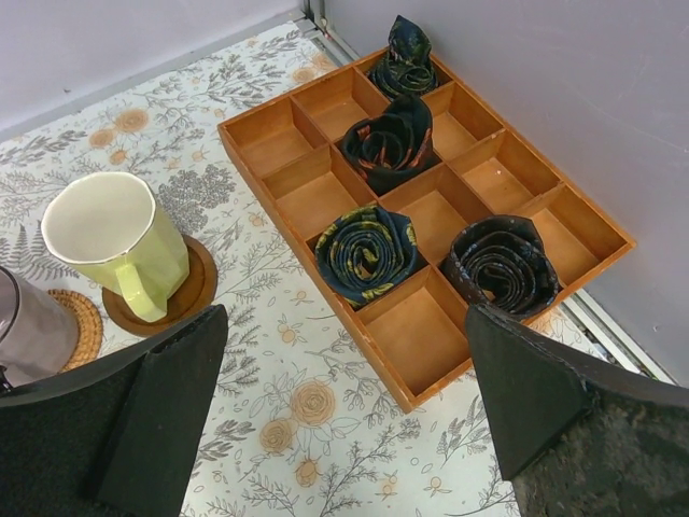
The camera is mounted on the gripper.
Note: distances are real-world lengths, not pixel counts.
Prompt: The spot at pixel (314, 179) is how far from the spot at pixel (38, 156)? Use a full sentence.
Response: The segment joining the spot at pixel (38, 156) and the spot at pixel (314, 179) has a length of 32.9 centimeters.

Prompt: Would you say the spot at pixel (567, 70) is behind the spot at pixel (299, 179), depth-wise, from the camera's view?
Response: No

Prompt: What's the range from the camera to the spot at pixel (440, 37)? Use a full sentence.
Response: The spot at pixel (440, 37) appears at a camera distance of 46.7 centimeters.

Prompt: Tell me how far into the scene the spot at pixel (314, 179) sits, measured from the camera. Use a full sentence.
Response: The spot at pixel (314, 179) appears at a camera distance of 46.8 centimeters.

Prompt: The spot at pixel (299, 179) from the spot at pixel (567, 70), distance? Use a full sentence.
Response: The spot at pixel (299, 179) and the spot at pixel (567, 70) sit about 27.2 centimeters from each other.

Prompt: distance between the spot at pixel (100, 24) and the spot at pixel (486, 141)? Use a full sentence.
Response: Going straight from the spot at pixel (100, 24) to the spot at pixel (486, 141) covers 47.0 centimeters.

